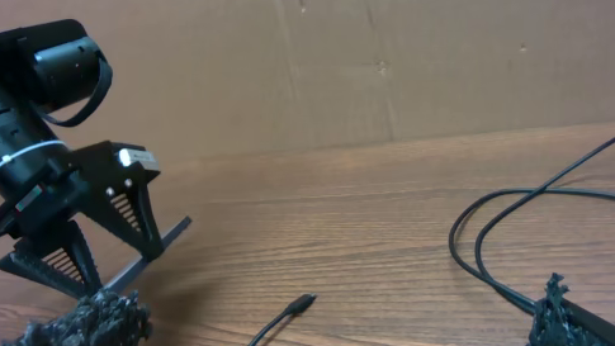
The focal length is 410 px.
Looking at the spot at pixel (280, 335) and the spot at pixel (602, 39), what sits nearer the lens is the spot at pixel (280, 335).
The depth of the spot at pixel (344, 61) is 0.615 m.
In this image, the depth of the spot at pixel (379, 287) is roughly 0.367 m.
Between the spot at pixel (583, 313) and the spot at pixel (213, 199), the more distant from the lens is the spot at pixel (213, 199).
From where the picture was taken, the spot at pixel (105, 233) is about 0.625 m away.
The distance of the spot at pixel (583, 313) from the spot at pixel (280, 335) is about 0.304 m.
The distance from the spot at pixel (379, 287) to the spot at pixel (105, 233) is 0.442 m.
